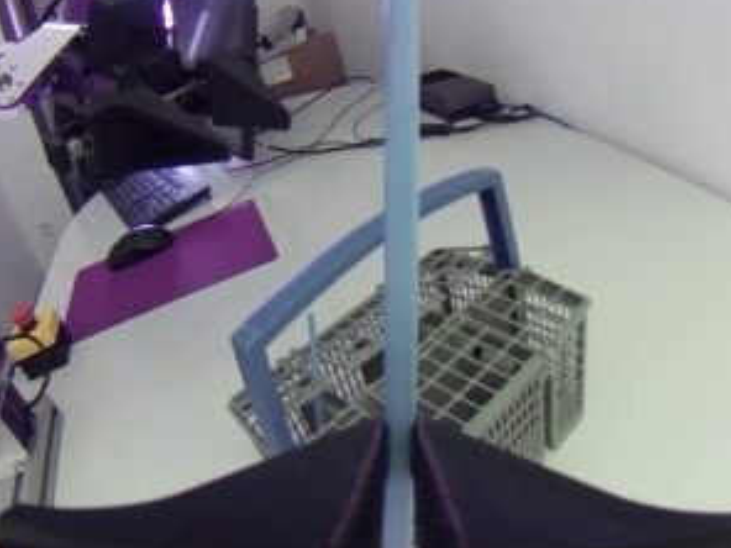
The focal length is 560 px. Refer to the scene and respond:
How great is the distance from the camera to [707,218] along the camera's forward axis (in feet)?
2.011

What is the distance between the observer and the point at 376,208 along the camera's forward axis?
83.6cm

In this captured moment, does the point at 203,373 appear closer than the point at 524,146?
Yes

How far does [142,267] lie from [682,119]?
0.849m

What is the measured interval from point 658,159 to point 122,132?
0.749 m

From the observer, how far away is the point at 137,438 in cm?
53.2

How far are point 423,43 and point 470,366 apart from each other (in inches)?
50.00

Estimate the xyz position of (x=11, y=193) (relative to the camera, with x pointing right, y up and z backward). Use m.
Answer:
(-1.911, 0.433, -2.568)

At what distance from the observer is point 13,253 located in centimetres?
251.1

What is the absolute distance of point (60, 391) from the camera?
0.632 meters

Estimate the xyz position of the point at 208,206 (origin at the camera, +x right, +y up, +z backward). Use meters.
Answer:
(-0.291, 0.126, -1.010)

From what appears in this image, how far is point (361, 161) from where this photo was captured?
1014mm

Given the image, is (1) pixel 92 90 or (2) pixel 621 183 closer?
(1) pixel 92 90

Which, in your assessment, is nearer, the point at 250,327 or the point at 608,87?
the point at 250,327

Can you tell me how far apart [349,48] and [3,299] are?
1.936 m

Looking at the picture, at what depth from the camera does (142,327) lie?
0.711 meters

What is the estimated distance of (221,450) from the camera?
1.617 feet

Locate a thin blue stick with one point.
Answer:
[398,139]
